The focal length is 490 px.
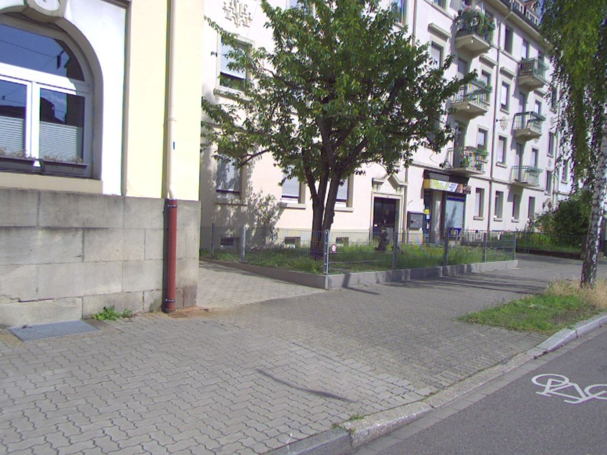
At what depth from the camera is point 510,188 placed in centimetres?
3159

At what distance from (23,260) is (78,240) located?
0.66 m

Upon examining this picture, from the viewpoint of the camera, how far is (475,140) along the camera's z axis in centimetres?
2765

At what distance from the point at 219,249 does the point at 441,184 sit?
538 inches

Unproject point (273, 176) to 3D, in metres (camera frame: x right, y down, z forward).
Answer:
(-1.06, -1.67, 16.55)

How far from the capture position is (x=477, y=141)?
1096 inches

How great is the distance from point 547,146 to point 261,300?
33.9 m

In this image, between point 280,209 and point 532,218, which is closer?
point 280,209

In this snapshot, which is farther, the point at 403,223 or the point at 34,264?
the point at 403,223

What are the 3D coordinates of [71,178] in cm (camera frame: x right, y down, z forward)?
(-289, -58, 584)

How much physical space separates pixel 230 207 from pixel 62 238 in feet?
31.8

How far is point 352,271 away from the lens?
33.3ft

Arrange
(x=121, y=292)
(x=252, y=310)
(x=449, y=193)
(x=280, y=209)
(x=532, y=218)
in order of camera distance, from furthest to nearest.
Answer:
(x=532, y=218) > (x=449, y=193) > (x=280, y=209) > (x=252, y=310) > (x=121, y=292)

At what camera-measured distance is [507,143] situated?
1226 inches

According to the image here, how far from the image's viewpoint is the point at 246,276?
33.2ft

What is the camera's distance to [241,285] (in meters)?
9.14

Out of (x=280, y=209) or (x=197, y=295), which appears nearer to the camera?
(x=197, y=295)

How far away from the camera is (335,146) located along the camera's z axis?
488 inches

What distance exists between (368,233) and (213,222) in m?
9.87

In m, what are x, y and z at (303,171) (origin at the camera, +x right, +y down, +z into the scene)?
(-0.04, -1.41, 12.82)

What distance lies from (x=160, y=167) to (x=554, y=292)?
26.7ft

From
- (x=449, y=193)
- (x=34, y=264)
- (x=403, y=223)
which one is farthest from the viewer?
(x=449, y=193)

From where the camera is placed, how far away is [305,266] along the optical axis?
10.5 meters
